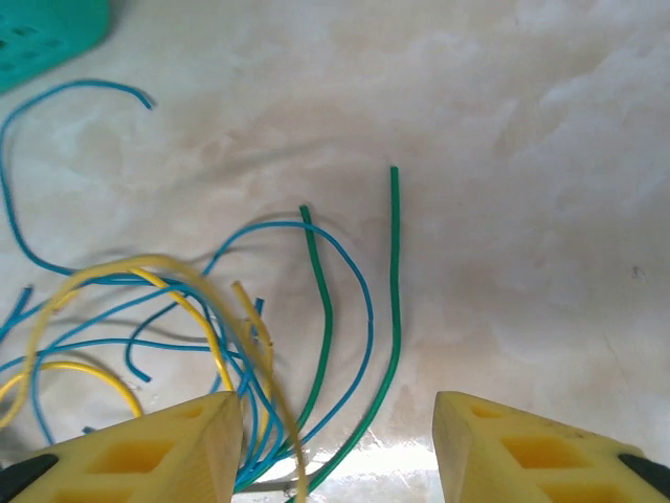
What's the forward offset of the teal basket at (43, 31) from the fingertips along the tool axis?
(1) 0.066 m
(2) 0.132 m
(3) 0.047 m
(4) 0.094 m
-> (4) 0.094 m
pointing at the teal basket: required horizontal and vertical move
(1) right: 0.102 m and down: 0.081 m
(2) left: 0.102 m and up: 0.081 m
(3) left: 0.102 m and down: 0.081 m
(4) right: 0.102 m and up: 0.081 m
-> (2) left: 0.102 m and up: 0.081 m
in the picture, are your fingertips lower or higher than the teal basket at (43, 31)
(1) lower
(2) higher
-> (1) lower
